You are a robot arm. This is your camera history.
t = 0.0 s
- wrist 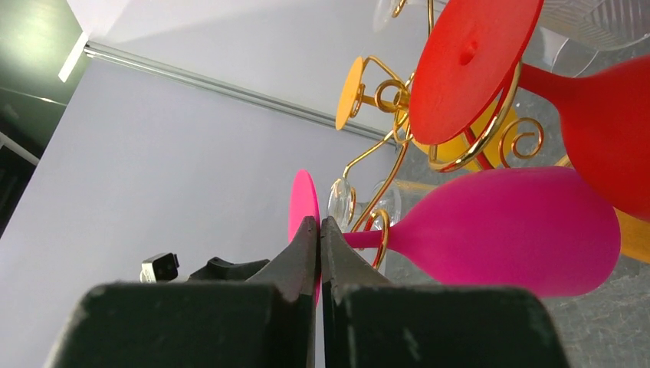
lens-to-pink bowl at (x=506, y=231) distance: 148 mm.
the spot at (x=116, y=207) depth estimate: 829 mm.
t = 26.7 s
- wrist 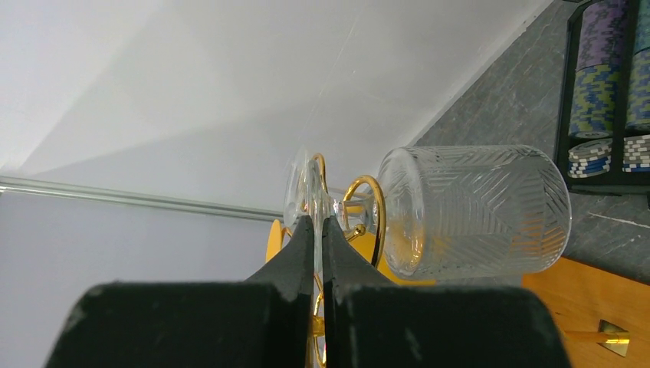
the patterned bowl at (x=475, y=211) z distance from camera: 137 mm.
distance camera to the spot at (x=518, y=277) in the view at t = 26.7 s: 445 mm.
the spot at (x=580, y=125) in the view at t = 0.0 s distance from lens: 139 mm.
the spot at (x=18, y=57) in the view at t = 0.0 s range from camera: 1493 mm.
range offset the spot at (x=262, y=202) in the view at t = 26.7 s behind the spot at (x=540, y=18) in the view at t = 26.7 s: 548 mm.
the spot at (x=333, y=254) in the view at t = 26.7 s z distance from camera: 98 mm.
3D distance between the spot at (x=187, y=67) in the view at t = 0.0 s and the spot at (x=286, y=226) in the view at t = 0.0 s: 532 mm.
